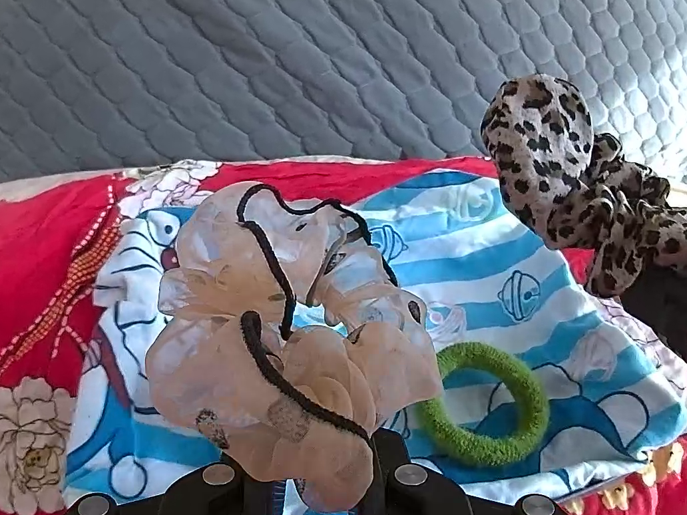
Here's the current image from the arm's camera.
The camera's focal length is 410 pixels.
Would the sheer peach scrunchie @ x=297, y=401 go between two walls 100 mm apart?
Yes
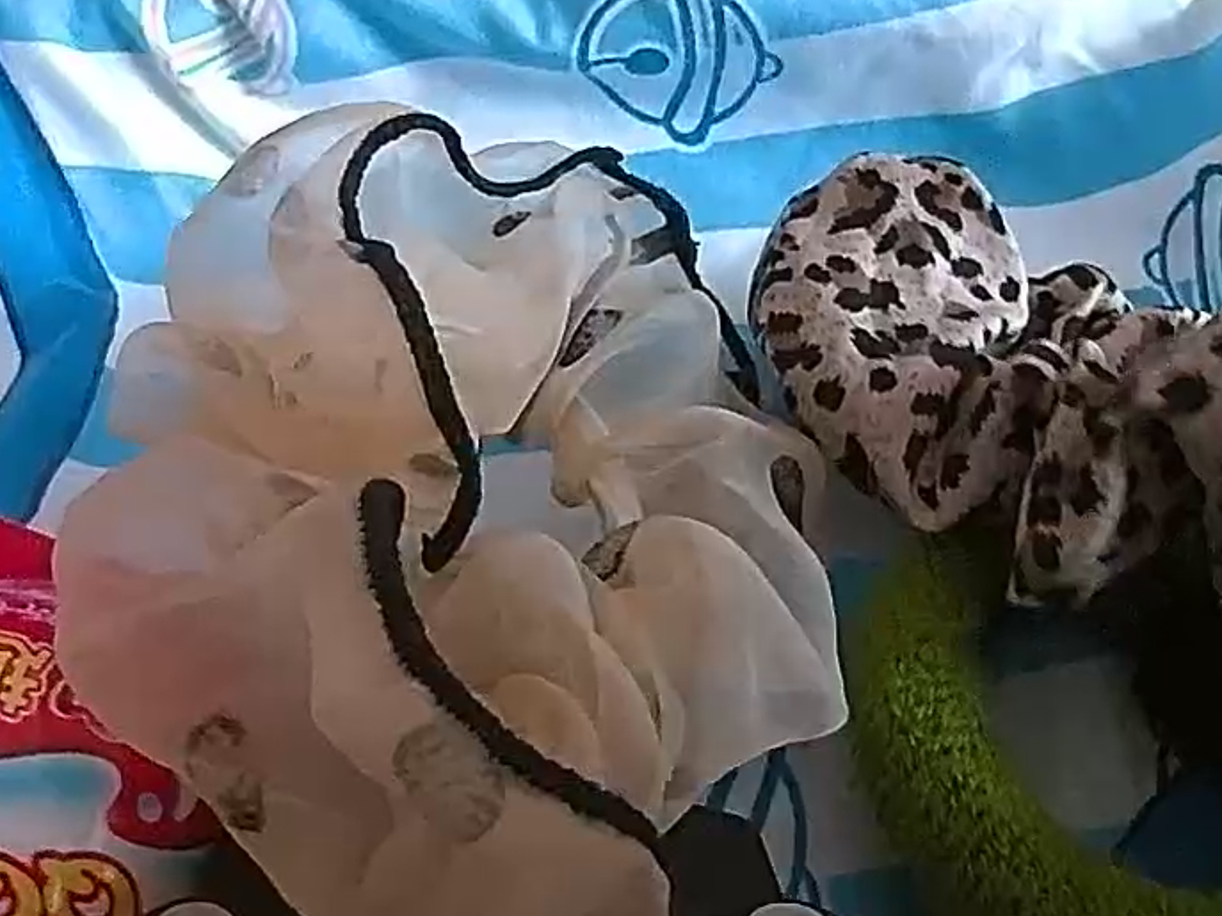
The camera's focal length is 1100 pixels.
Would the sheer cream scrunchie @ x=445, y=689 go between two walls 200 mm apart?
Yes
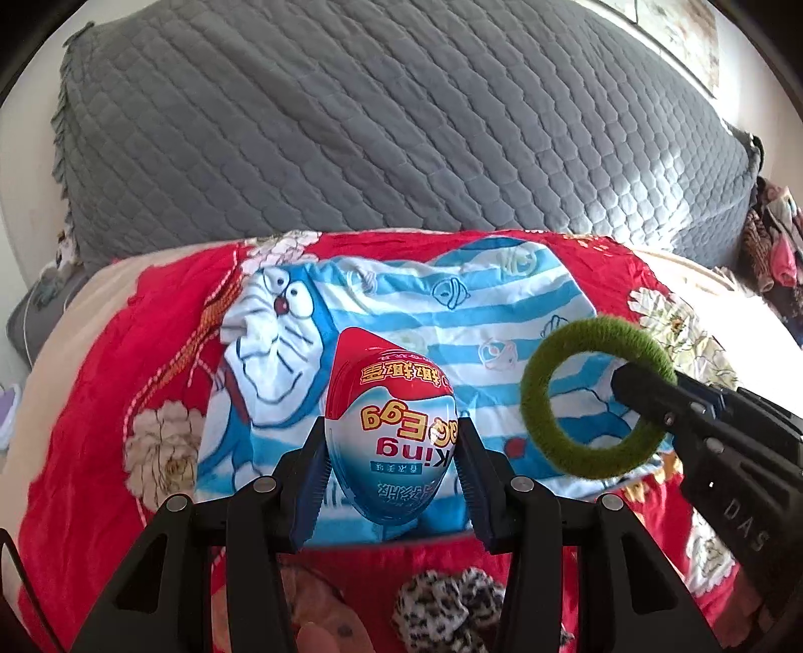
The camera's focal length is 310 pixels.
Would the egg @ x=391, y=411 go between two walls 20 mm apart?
No
